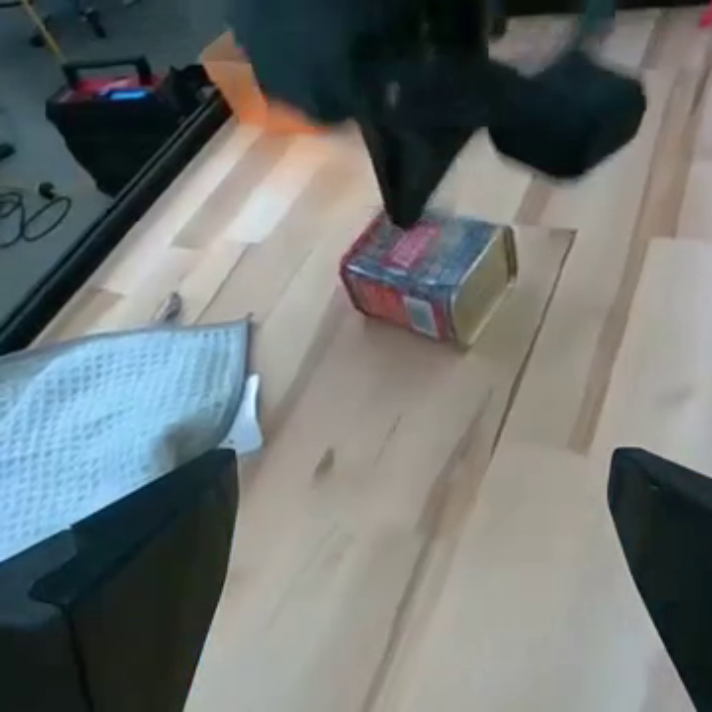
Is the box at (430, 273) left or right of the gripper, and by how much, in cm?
2.3 centimetres to the right
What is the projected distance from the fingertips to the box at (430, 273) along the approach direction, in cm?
around 25.1 centimetres
